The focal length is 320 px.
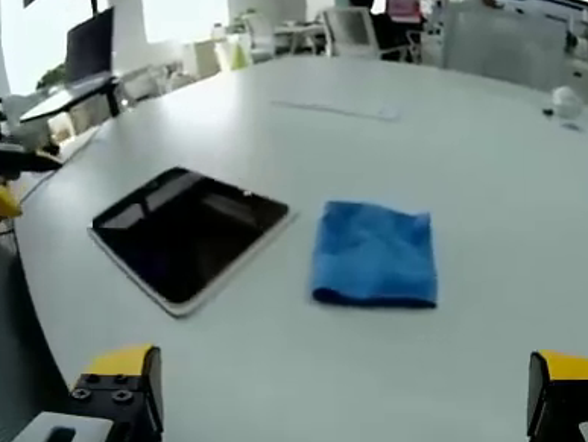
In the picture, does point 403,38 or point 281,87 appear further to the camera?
point 403,38

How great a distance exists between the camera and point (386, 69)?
0.925 m

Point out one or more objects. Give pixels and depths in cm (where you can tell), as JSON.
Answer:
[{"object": "mirror", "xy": [187, 237]}, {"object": "blue cleaning cloth", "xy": [376, 252], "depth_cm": 25.7}]

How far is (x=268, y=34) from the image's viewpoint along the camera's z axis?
3.386m

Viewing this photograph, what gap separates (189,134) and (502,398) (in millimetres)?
607

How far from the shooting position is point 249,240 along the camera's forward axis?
29.9cm

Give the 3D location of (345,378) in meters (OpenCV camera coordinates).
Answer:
(0.031, 0.101, 0.186)

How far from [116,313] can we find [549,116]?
0.874 meters

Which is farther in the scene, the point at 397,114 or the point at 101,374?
the point at 397,114

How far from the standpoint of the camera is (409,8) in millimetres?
2264

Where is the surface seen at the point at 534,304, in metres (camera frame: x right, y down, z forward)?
(0.190, 0.070, 0.200)

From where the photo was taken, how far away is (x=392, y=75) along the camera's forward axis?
849 millimetres

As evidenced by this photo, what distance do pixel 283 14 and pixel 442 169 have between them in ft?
22.401

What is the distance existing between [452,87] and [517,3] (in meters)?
6.180

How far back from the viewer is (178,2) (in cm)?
428.8

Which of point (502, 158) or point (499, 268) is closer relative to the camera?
point (499, 268)

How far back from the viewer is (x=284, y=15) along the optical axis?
574.4 centimetres

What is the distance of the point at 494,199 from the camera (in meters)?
0.317
